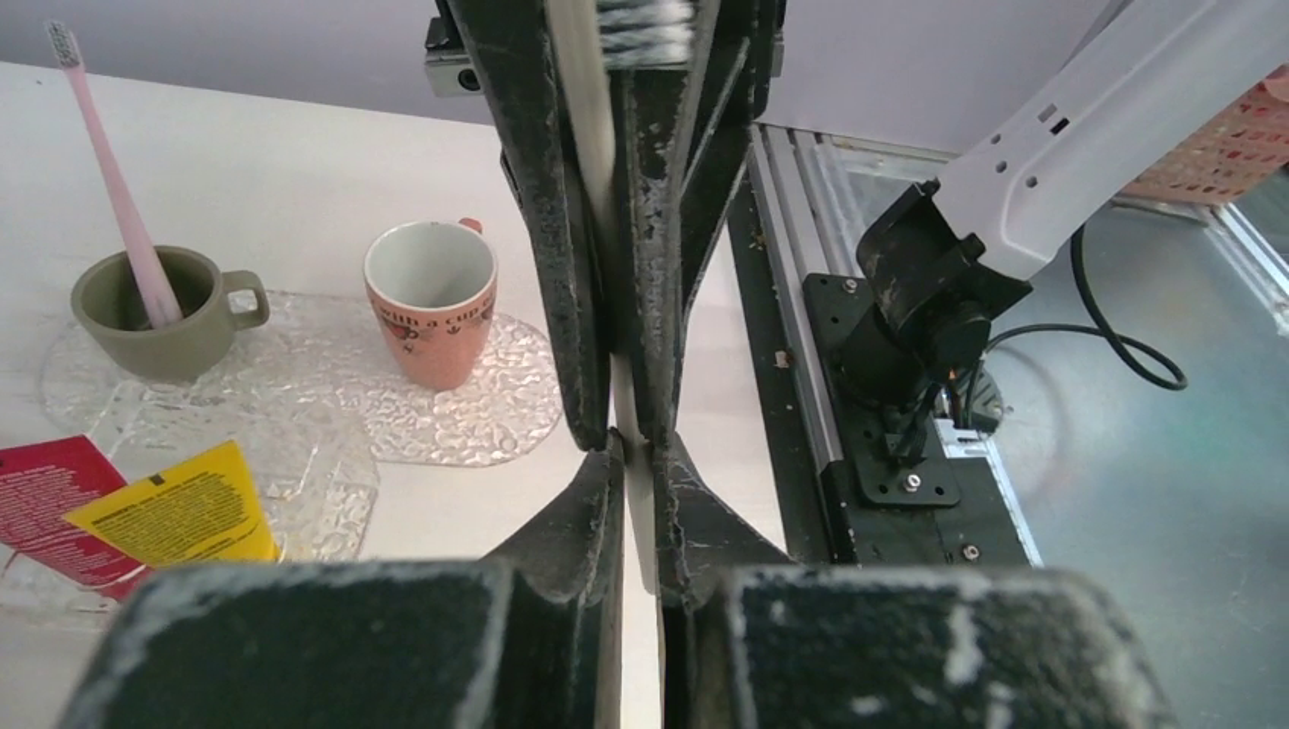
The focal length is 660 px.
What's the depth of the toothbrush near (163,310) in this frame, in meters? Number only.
0.355
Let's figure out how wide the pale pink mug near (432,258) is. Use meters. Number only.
0.061
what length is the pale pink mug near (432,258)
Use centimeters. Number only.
9.9
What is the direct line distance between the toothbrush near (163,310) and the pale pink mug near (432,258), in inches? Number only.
5.8
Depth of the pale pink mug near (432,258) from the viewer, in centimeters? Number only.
37.1
